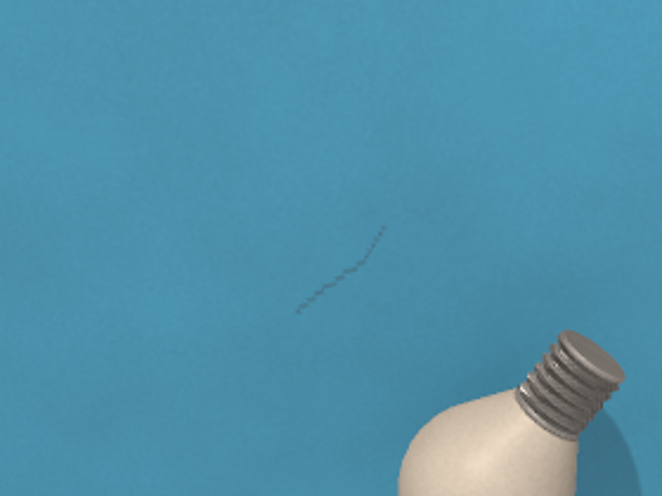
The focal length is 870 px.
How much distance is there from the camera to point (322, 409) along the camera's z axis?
0.472 ft

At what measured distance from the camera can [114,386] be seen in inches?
5.69

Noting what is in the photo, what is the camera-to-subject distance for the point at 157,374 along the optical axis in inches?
5.64

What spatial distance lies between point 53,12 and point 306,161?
0.038 metres

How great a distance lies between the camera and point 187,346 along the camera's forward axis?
14.1 centimetres

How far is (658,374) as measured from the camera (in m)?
0.138

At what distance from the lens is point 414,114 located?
0.414 ft

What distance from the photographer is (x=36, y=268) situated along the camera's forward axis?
138 mm

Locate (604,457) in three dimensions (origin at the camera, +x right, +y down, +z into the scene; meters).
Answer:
(0.047, 0.036, 0.144)

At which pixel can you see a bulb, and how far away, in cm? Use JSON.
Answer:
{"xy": [507, 466], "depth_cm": 11.9}

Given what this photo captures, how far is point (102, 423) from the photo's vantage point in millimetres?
147

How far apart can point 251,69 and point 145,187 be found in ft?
0.078

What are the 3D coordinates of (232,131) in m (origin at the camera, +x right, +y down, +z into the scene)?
(-0.014, -0.016, 0.129)
